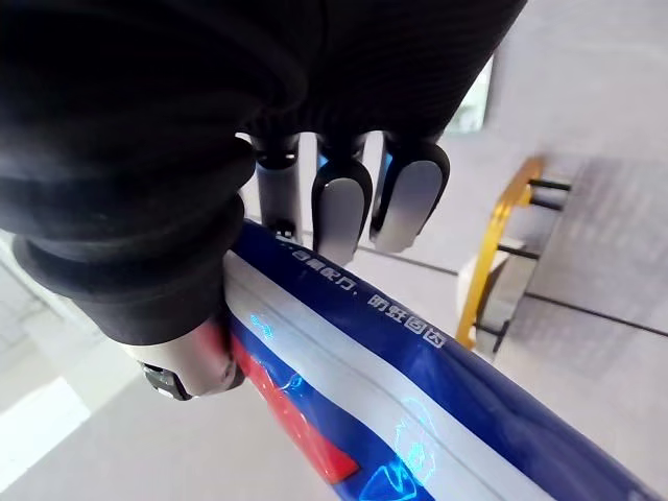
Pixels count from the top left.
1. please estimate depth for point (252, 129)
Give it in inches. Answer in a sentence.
From the viewpoint of this photo, point (252, 129) is 3.1 in away.
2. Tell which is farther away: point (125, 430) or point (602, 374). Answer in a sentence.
Ranking point (125, 430) and point (602, 374) by depth, the farther comes out as point (125, 430).
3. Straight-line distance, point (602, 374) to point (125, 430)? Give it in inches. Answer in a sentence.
The 3D distance between point (602, 374) and point (125, 430) comes to 38.0 in.
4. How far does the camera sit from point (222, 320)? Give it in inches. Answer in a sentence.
Point (222, 320) appears at a camera distance of 3.5 in.
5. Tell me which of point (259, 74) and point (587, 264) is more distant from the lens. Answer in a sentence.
Of point (259, 74) and point (587, 264), the one sitting further away is point (587, 264).
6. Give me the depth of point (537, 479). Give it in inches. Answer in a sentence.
The estimated depth of point (537, 479) from the camera is 2.5 in.
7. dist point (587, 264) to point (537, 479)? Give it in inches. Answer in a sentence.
The estimated distance from point (537, 479) to point (587, 264) is 16.3 in.
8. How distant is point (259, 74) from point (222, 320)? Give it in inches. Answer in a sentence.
Between point (222, 320) and point (259, 74), the distance is 2.5 in.
